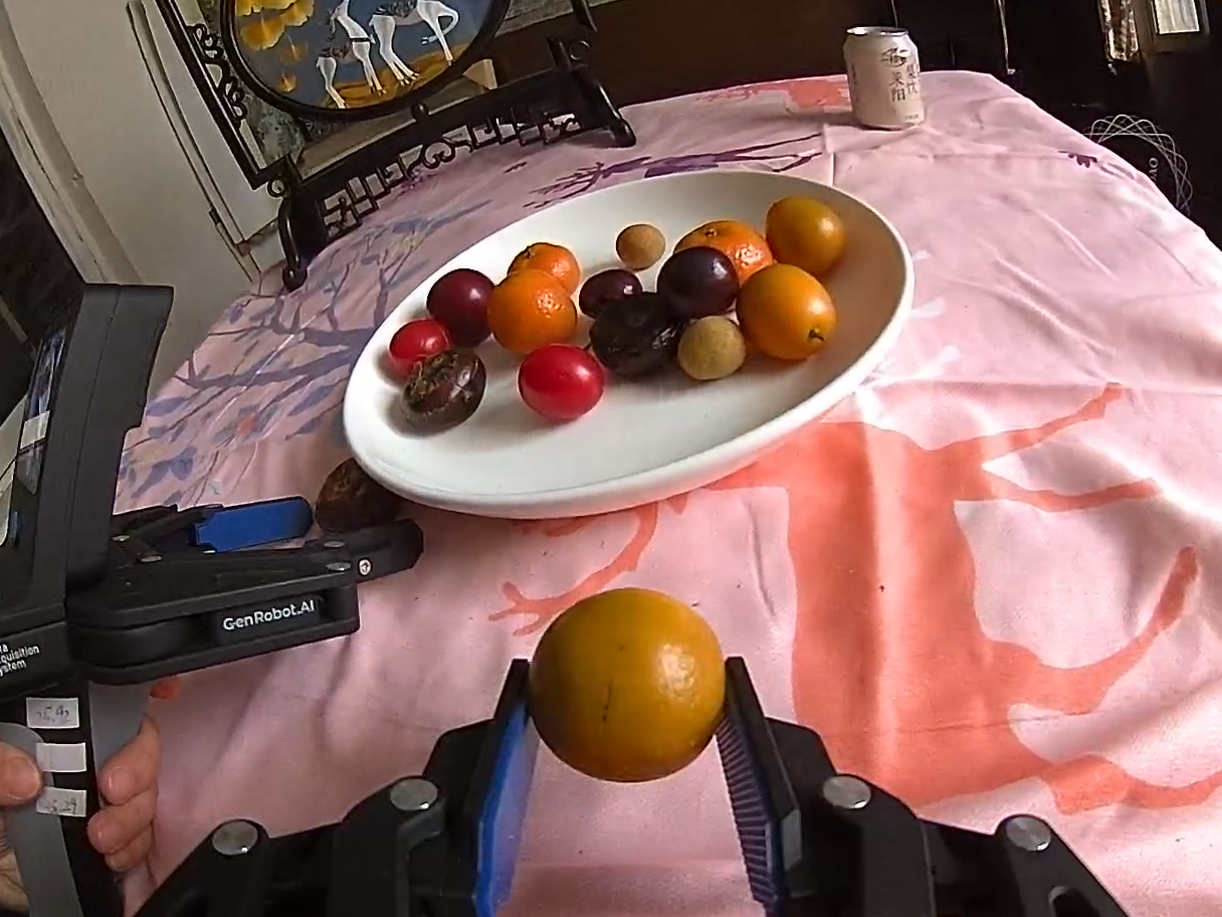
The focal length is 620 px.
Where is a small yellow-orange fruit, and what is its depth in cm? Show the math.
Position in the image: (627, 686)
Edges: (529, 685), (726, 685)
Apparent size = 726 - 529 = 197 px
Physical size ≈ 3.5 cm
Distance = focal length · physical size / apparent size = 620 · 3.5 / 197 = 11.0 cm
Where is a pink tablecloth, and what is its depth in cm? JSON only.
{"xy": [1043, 626], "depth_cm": 14.0}
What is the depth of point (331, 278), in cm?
51.4
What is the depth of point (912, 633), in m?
0.153
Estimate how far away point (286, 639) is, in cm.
14.7
